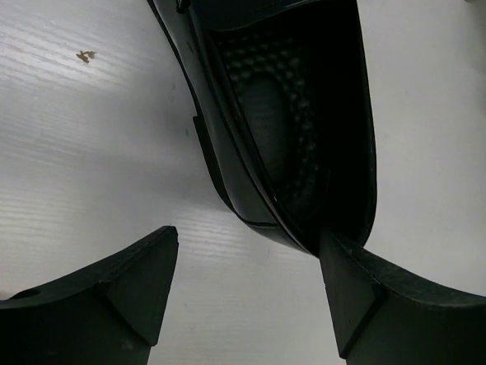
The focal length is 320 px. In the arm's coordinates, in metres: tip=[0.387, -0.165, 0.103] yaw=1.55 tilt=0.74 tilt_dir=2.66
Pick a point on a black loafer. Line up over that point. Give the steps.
Black loafer: pixel (298, 119)
Going straight down, the gripper lands at: (204, 193)
Gap right in the picture ≈ 0.051 m
Gap up in the picture ≈ 0.051 m
Picture right, in the arm's axes = (cos(yaw), sin(yaw)) = (cos(1.55), sin(1.55)) = (0.021, 1.000)
Picture up, in the arm's axes = (-sin(yaw), cos(yaw)) = (-1.000, 0.021)
Move = gap right × picture right + gap up × picture up = 0.051 × (0.021, 1.000) + 0.051 × (-1.000, 0.021) = (-0.050, 0.052) m
New position = tip + move = (0.387, -0.165) + (-0.050, 0.052) = (0.337, -0.113) m
Distance to move = √((-0.050)² + 0.052²) = 0.072 m
Lined up to begin with (within 0.02 m)? 0.072 ≥ 0.02, so no
